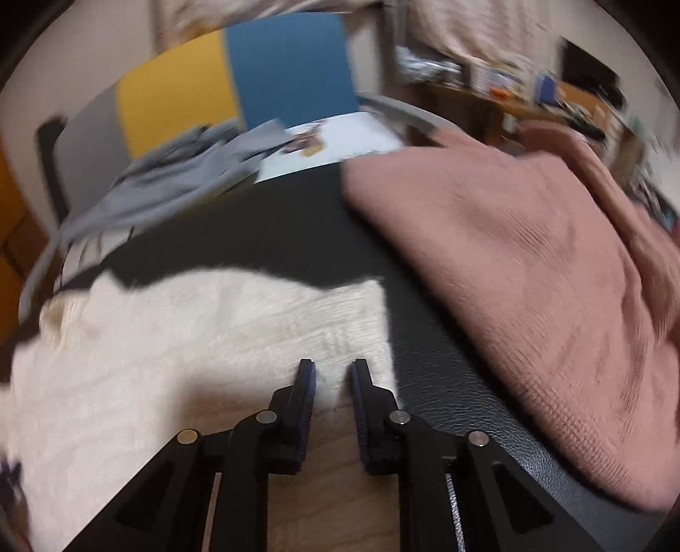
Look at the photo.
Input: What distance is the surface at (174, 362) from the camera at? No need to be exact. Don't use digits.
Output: One hundred thirty-six millimetres.
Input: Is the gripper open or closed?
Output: The gripper is open, with a gap between its fingertips.
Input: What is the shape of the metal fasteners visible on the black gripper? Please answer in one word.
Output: Round
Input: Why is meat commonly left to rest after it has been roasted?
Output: Meat is rested so that it retains more of its juices when it is carved.
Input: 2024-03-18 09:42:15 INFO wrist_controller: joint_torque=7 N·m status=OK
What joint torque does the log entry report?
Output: The log entry reports a joint torque of 7 N·m.
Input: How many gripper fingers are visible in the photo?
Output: Two gripper fingers are visible.
